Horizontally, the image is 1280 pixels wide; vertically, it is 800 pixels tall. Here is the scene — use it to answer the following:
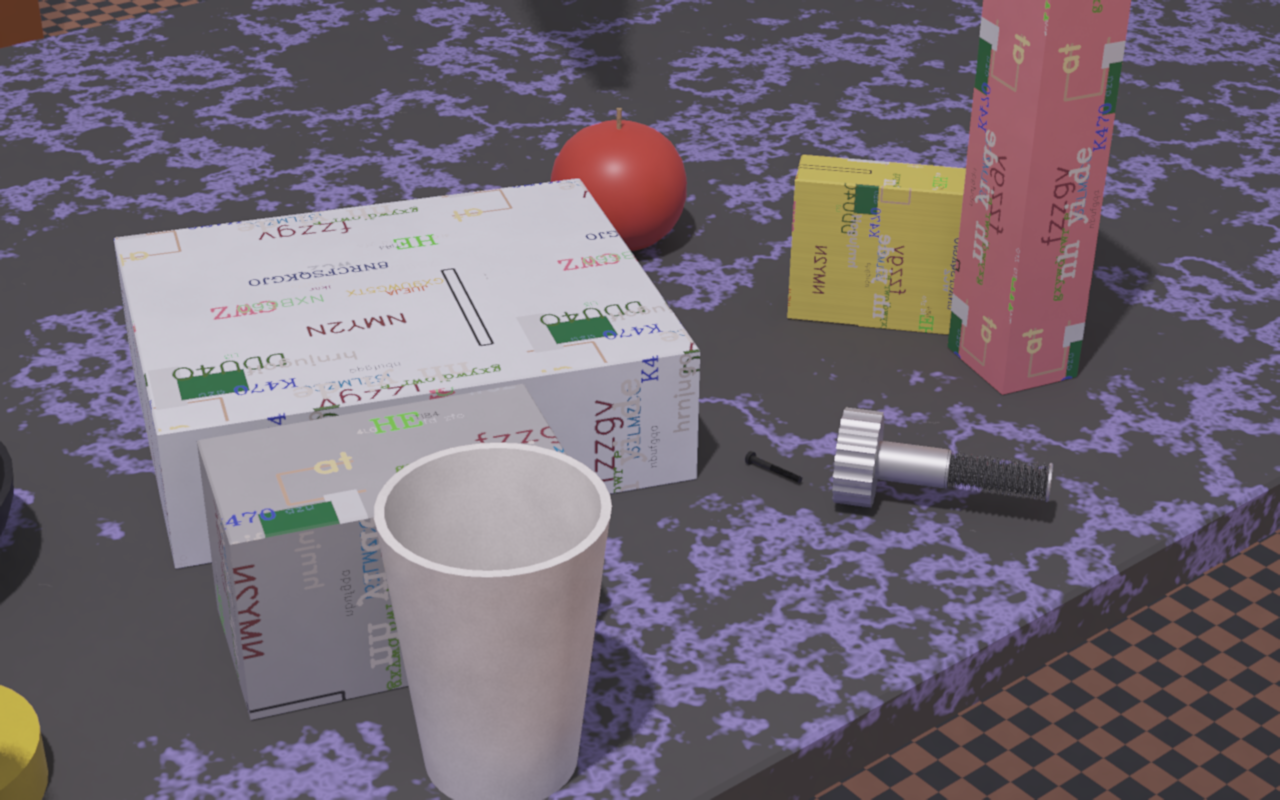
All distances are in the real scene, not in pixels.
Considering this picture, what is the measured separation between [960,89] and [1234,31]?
0.697 feet

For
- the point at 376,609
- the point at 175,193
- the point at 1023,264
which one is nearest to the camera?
the point at 376,609

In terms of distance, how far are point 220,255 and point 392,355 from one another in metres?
0.12

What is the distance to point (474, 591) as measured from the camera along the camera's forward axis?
59.1cm

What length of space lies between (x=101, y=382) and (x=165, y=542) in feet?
0.43

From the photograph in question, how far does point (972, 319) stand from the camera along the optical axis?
88.6cm

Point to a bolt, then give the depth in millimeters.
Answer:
(918,465), 785 millimeters

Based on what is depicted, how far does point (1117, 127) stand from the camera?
1.13 meters

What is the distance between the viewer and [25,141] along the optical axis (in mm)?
1098

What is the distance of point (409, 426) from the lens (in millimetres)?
708

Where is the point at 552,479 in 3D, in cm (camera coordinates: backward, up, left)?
(-64.7, -2.6, 2.8)

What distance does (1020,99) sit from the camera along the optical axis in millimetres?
815

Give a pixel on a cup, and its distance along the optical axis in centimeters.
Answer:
(499, 626), 60.0 centimeters

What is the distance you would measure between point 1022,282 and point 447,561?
12.34 inches

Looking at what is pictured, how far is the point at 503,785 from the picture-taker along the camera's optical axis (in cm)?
64.3

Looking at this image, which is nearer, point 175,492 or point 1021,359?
point 175,492

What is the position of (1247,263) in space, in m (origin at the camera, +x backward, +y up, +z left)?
(-0.988, 0.068, -0.301)

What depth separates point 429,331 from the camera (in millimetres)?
795

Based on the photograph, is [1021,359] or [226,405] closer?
[226,405]
